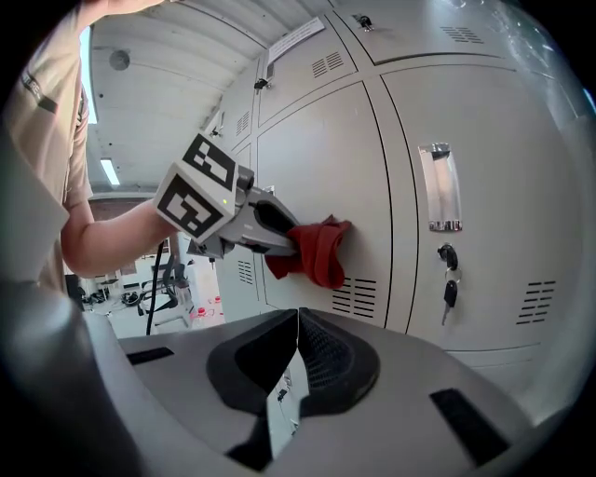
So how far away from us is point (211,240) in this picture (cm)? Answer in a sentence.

Point (211,240) is at a depth of 13.8cm.

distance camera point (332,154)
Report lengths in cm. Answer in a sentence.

From the lens, point (332,154) is about 19.4cm away.

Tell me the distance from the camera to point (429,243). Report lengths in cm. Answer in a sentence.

The image puts point (429,243) at a depth of 13.1cm.

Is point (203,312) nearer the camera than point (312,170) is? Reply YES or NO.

NO

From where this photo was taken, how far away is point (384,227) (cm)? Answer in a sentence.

The scene depth at point (384,227) is 16.3cm.

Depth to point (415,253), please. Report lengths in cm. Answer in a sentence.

The depth of point (415,253) is 14.1cm.

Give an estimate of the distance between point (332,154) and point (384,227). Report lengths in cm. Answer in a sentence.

The real-world distance between point (332,154) and point (384,227) is approximately 13.2cm.

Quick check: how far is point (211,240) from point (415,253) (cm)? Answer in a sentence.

Going straight from point (211,240) to point (415,253) covers 23.6cm.

